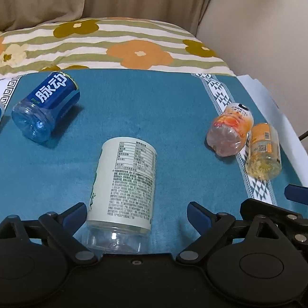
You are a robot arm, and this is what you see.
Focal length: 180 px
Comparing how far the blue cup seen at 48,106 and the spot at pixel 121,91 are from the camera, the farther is the spot at pixel 121,91.
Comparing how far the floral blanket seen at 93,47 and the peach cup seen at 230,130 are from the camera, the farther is the floral blanket.
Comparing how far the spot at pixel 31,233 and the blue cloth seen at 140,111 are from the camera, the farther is the blue cloth seen at 140,111.
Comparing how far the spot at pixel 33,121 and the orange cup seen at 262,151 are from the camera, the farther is the orange cup seen at 262,151.
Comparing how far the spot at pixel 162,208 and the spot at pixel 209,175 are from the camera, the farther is the spot at pixel 209,175.
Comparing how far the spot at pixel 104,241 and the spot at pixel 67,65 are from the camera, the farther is the spot at pixel 67,65.
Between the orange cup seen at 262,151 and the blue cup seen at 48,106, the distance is 29.8 cm.
